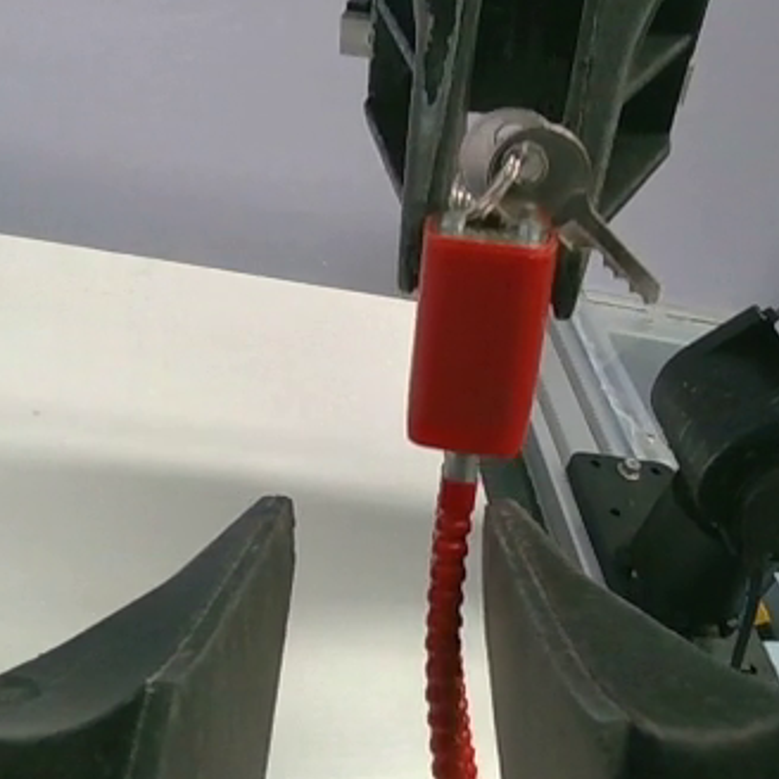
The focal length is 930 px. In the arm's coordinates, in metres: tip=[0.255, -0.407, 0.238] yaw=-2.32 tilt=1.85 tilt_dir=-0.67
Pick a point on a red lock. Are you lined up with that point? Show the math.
Red lock: pixel (485, 281)
Spot straight below the gripper: (380, 515)
Offset right in the picture ≈ 0.003 m
Offset up in the picture ≈ -0.004 m
Picture right, in the arm's axes = (cos(yaw), sin(yaw)) = (cos(-2.32), sin(-2.32)) = (-0.681, -0.732)
Picture up, in the arm's axes = (-sin(yaw), cos(yaw)) = (0.732, -0.681)
Move = offset right × picture right + offset up × picture up = 0.003 × (-0.681, -0.732) + (-0.004) × (0.732, -0.681) = (-0.005, 0.001) m
Target = tip + move = (0.255, -0.407) + (-0.005, 0.001) = (0.250, -0.406) m
Length of the move = √((-0.005)² + 0.001²) = 0.005 m
Lined up (within 0.02 m)? 0.005 < 0.02, so yes
